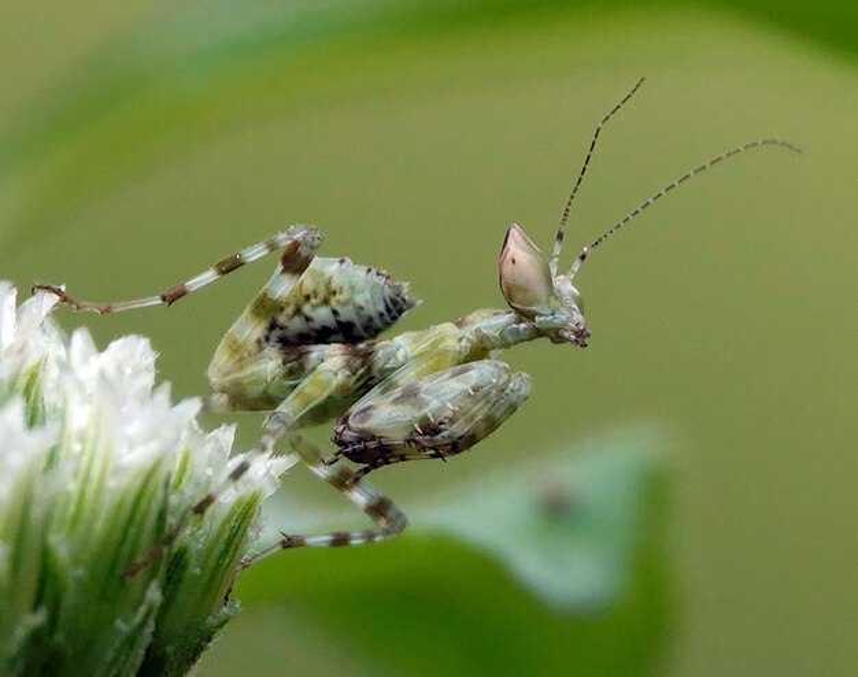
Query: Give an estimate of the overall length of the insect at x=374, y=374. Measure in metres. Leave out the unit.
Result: 0.024
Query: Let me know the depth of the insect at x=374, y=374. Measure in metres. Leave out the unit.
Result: 0.060
